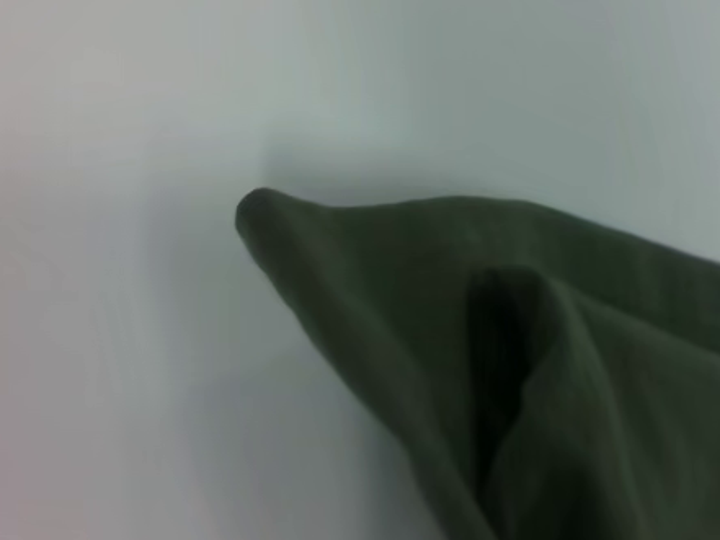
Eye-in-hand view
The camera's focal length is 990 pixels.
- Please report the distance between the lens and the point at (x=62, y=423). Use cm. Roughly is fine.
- 23cm
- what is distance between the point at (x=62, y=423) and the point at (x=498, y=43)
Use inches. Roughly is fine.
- 7in
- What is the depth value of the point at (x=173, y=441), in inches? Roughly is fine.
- 9in
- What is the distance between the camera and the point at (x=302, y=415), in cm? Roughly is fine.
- 25cm
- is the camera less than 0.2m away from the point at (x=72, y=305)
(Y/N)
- N
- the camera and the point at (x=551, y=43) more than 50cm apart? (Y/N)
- N
